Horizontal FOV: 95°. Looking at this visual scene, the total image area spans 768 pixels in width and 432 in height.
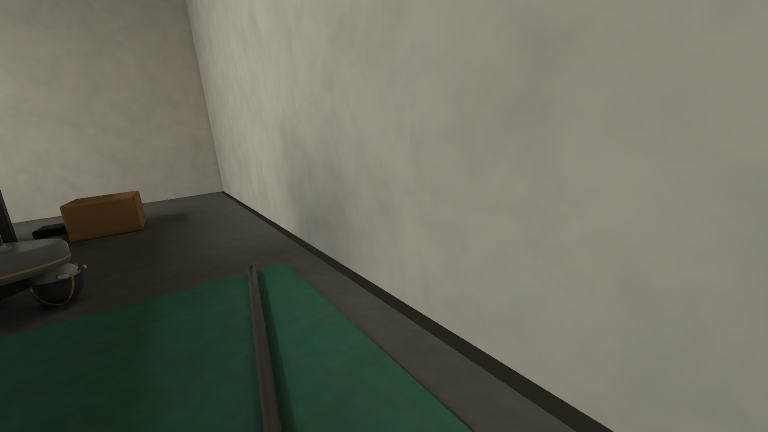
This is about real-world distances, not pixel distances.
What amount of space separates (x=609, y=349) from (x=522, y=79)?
0.490 m

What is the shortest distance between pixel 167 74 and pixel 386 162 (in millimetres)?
4613

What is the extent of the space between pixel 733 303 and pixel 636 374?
19.1 cm

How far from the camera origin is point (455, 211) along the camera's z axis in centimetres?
86.6

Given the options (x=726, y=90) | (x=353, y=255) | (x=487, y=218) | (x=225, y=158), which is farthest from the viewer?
(x=225, y=158)

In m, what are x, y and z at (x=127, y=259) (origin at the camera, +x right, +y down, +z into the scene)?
(-1.455, 0.247, 2.017)

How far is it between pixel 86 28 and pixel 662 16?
5465mm

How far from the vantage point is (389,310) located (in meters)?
1.130

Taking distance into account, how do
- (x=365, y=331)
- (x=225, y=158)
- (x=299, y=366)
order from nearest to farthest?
1. (x=299, y=366)
2. (x=365, y=331)
3. (x=225, y=158)

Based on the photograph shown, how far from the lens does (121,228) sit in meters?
2.715

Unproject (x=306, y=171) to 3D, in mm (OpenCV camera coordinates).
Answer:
(-384, -221, 1762)

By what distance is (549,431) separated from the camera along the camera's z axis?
2.084 feet

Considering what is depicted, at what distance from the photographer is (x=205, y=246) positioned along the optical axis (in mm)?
2128

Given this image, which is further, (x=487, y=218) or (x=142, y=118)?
(x=142, y=118)

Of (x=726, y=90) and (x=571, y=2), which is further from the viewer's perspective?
(x=571, y=2)

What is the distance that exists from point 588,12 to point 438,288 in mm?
702

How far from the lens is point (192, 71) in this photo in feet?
15.050

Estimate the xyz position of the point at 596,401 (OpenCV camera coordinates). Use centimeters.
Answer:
(38.2, 33.4, 63.9)

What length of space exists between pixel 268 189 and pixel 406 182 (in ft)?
5.852

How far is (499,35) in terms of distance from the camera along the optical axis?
66.2cm

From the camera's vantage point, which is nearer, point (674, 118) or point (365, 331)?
point (674, 118)

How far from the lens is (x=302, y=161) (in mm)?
1784

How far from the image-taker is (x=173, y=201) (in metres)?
4.394
